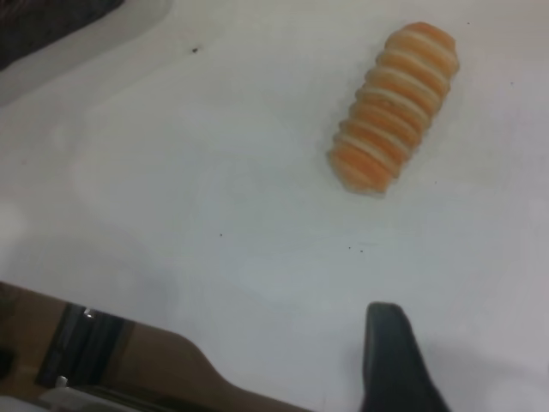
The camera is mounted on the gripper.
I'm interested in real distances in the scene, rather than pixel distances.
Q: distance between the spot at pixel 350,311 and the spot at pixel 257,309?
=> About 2.9 in.
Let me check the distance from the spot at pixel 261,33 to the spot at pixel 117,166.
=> About 7.0 in.
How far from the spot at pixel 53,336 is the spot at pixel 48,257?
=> About 37.8 in.
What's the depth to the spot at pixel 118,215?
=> About 17.7 in.
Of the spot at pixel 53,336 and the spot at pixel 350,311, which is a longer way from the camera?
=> The spot at pixel 53,336.
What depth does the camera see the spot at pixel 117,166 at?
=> About 18.1 in.
